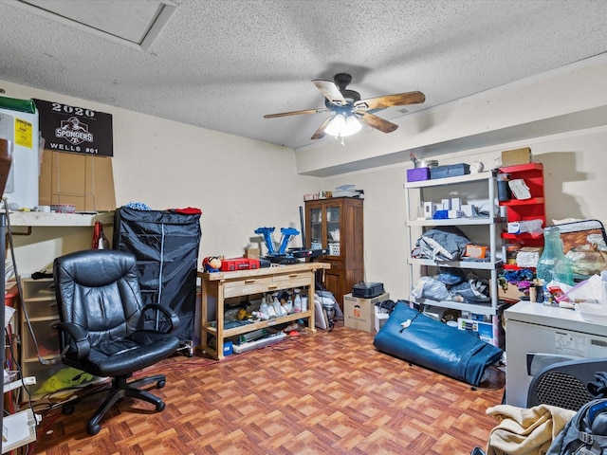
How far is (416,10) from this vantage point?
1755 mm

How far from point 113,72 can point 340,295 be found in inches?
134

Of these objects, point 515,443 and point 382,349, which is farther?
point 382,349

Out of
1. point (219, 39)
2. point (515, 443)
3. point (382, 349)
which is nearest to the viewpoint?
point (515, 443)

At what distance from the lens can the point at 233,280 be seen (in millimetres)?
3002

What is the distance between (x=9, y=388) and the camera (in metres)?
1.32

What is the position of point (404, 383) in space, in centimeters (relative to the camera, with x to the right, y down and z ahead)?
(80, 124, 242)

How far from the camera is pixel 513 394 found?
1.54 m

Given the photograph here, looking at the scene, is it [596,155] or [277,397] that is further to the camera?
[596,155]

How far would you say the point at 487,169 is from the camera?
3309mm

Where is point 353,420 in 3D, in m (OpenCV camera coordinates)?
(0.32, 1.24, 1.96)

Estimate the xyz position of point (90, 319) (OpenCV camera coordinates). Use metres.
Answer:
(-1.50, 0.65, 2.14)

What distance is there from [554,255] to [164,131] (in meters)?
3.93

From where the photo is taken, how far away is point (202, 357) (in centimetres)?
296

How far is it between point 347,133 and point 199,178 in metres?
1.91

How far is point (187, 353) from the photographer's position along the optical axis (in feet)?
9.89

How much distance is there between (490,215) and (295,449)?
2.51 meters

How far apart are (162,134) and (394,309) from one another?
10.3 ft

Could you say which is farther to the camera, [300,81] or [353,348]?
[353,348]

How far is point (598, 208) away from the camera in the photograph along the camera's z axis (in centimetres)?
264

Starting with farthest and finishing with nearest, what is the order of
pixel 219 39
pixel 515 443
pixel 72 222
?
1. pixel 72 222
2. pixel 219 39
3. pixel 515 443

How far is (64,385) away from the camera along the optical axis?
2303 millimetres

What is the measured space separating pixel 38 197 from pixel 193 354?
193 cm
